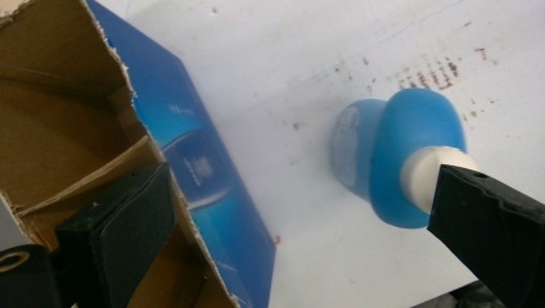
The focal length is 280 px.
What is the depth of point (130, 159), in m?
0.166
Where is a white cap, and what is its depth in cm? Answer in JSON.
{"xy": [423, 163], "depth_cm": 12.9}
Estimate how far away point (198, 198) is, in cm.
18.4
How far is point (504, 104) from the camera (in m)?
0.302
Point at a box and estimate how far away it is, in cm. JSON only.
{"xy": [103, 112], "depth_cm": 29.6}
